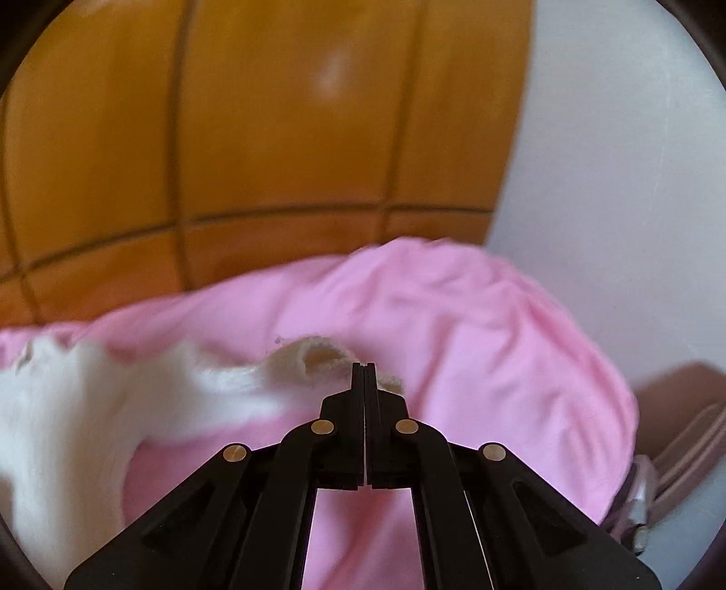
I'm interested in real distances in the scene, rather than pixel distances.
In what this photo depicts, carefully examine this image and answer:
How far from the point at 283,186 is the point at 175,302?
256mm

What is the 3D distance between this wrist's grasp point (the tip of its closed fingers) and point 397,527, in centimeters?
19.5

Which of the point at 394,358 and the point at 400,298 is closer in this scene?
the point at 394,358

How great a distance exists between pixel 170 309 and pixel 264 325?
0.167 meters

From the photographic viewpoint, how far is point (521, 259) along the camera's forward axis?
0.631 metres

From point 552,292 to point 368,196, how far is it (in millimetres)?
491

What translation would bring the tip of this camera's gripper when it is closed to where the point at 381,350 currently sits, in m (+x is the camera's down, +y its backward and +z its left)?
(0.025, -0.255, -0.025)

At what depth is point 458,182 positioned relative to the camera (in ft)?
1.763

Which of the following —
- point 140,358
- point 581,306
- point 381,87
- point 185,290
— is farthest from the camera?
point 581,306

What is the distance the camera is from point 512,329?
0.448 meters

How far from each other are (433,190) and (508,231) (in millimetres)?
264

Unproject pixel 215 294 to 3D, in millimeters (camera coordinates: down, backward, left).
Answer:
(-16, -393, 229)

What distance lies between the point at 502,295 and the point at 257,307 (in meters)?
0.445

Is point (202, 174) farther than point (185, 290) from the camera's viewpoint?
No

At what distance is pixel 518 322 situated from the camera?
0.461 m

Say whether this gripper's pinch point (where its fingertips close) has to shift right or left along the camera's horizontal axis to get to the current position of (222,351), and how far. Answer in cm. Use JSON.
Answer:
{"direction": "left", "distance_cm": 18.7}

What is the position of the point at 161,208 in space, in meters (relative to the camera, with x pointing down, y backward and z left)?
(-0.141, -0.315, 0.294)

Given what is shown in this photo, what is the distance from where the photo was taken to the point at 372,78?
0.330m

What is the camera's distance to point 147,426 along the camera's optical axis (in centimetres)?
21.9

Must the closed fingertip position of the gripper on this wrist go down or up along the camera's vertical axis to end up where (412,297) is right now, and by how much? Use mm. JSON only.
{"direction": "up", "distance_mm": 49}

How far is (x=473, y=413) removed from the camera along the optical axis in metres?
0.326

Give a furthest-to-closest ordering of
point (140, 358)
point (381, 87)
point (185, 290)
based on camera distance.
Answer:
point (185, 290), point (381, 87), point (140, 358)

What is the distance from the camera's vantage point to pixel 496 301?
1.624 feet

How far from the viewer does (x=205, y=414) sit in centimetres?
24.9

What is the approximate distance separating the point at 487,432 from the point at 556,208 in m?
0.528

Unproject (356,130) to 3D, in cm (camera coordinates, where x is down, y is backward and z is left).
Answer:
(-27.5, -38.2, 1.0)
